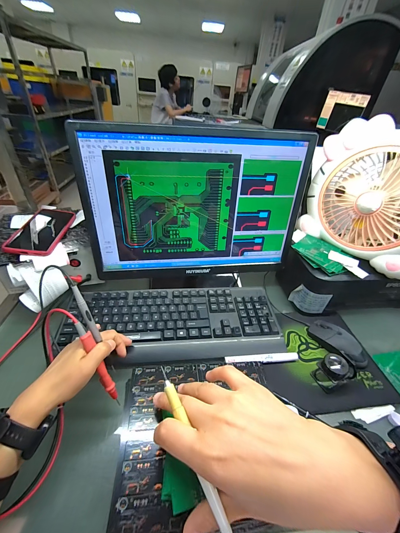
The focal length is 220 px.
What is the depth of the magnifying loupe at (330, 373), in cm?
39.5
